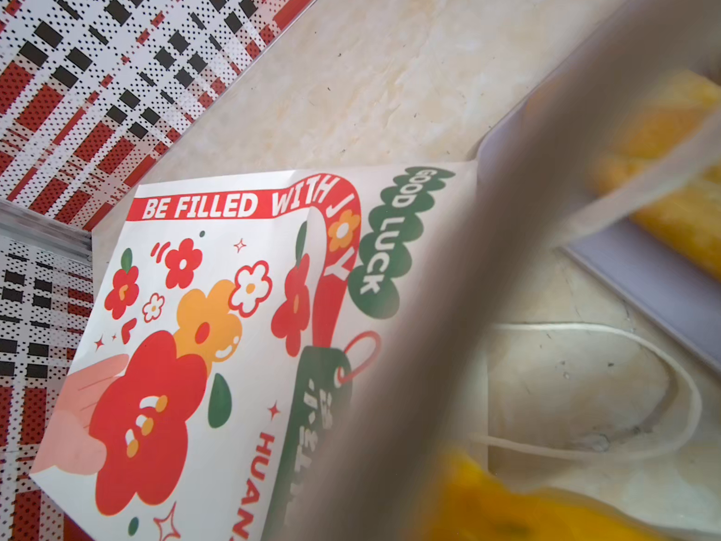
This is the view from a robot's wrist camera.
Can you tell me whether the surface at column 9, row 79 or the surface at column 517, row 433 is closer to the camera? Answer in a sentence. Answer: Of the two, the surface at column 9, row 79 and the surface at column 517, row 433, the one nearest the camera is the surface at column 517, row 433.
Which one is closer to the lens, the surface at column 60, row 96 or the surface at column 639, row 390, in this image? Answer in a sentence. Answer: Of the surface at column 60, row 96 and the surface at column 639, row 390, nearest the camera position is the surface at column 639, row 390.
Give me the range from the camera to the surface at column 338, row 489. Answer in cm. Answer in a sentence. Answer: The estimated depth of the surface at column 338, row 489 from the camera is 7 cm.
